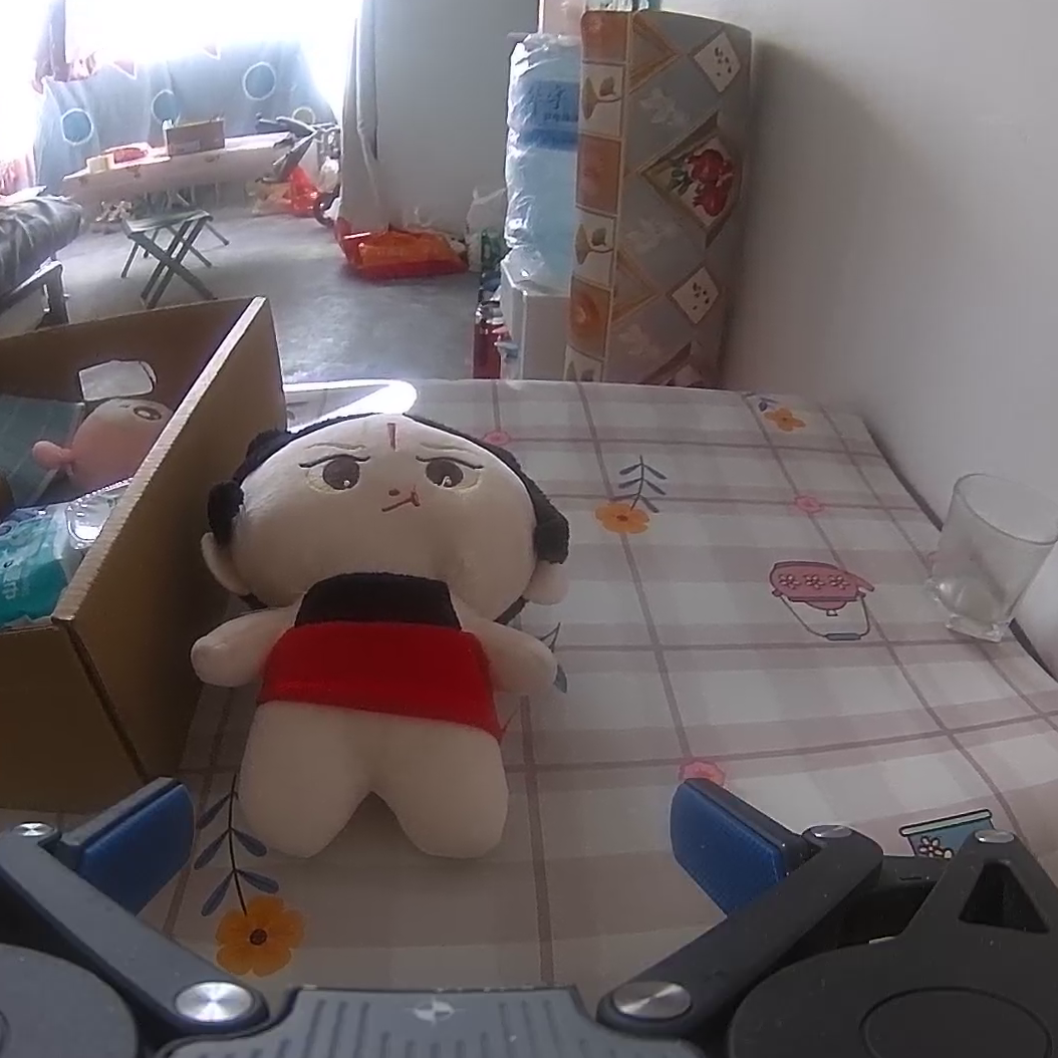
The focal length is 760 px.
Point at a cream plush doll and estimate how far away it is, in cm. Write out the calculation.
Position in the image: (380, 544)
Edges: (226, 623), (551, 655)
Size in pixels = sqrt((551 - 226)^2 + (655 - 623)^2) = 327 px
Real size ≈ 12.9 cm
Depth = focal length * real size / size in pixels = 760 * 12.9 / 327 = 30.0 cm
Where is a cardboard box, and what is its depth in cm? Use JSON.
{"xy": [63, 712], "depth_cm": 26.3}
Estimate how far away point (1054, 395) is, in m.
0.343
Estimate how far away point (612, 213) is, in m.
0.763
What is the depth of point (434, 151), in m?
2.220
